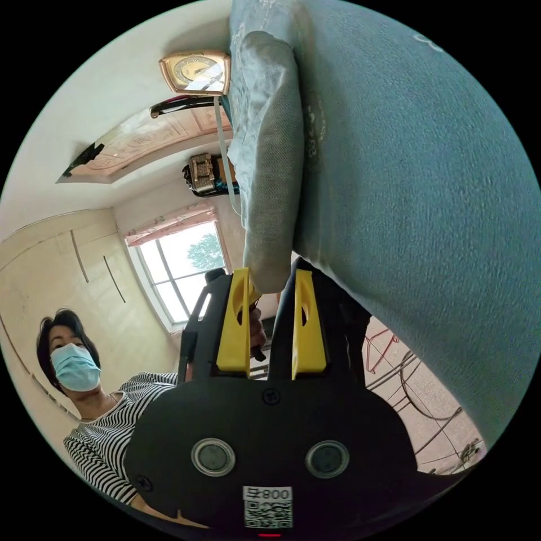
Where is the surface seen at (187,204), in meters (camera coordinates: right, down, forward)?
(-1.632, -1.353, 2.569)

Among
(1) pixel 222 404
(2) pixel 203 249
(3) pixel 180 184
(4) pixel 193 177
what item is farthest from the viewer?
(2) pixel 203 249

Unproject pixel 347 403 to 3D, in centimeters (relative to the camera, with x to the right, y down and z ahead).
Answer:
(2.6, 4.5, 4.1)

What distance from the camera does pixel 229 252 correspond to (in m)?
3.177

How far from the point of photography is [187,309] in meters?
3.804

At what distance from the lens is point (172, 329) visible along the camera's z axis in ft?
12.690

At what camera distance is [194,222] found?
2722 millimetres

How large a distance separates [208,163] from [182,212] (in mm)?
1227

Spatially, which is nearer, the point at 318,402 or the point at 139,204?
the point at 318,402

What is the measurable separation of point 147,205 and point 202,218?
4.016 ft

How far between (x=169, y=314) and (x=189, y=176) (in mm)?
3608

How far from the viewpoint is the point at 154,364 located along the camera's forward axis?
9.391ft

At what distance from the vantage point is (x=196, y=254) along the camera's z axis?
126.38 inches

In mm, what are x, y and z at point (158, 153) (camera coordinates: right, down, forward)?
(-1455, -1545, 1304)

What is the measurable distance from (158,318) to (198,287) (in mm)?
1526

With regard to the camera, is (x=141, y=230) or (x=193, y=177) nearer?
(x=193, y=177)

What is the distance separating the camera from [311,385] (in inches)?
1.87

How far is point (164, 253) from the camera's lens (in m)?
3.056

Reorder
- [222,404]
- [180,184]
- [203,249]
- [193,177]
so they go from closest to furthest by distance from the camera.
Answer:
[222,404] → [193,177] → [180,184] → [203,249]

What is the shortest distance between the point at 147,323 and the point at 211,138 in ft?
13.281

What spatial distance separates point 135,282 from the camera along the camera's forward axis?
2.925 m

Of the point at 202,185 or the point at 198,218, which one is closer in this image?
the point at 202,185

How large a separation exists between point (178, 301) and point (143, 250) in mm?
1566
